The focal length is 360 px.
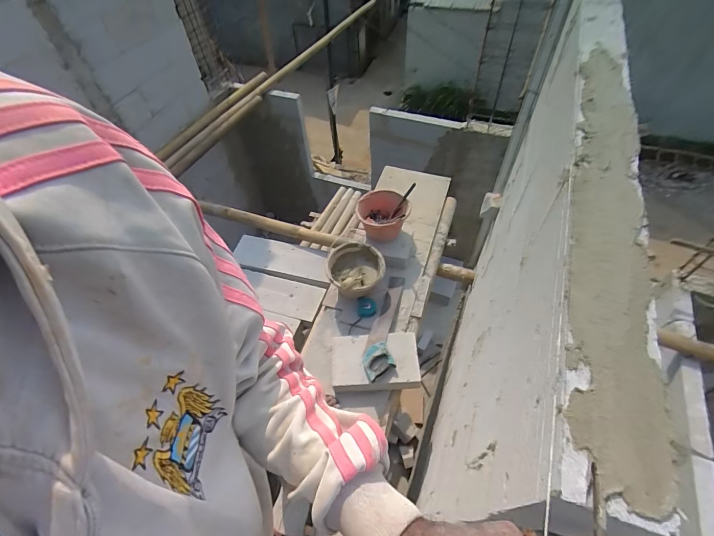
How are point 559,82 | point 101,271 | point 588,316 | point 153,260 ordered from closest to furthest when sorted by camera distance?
point 101,271, point 153,260, point 588,316, point 559,82

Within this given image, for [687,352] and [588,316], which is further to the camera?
[687,352]

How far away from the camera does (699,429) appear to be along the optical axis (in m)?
1.38

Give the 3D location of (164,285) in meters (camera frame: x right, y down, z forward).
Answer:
(-0.101, 0.009, 0.188)

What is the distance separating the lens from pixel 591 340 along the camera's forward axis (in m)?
0.31

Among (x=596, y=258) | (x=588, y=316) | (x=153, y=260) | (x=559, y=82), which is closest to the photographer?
(x=153, y=260)

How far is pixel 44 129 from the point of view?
149mm

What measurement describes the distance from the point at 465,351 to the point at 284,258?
1061 mm

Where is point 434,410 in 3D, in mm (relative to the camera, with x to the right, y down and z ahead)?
(371, 692, 1746)

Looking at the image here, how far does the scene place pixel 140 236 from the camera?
172 mm

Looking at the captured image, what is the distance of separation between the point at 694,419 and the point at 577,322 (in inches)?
65.08

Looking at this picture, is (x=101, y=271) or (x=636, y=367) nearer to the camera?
(x=101, y=271)

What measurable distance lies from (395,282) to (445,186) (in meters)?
0.68

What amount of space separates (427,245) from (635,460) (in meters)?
1.58

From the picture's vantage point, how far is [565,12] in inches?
41.90

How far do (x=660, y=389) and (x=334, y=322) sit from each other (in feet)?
4.38

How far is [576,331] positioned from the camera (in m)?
0.32

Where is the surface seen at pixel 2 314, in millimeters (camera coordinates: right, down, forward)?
(-111, 15, 112)

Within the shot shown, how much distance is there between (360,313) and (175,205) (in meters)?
1.39

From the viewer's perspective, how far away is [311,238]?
207.7 cm

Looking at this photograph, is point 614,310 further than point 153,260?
Yes

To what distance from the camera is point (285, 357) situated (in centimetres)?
35.8

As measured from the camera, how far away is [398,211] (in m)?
1.70
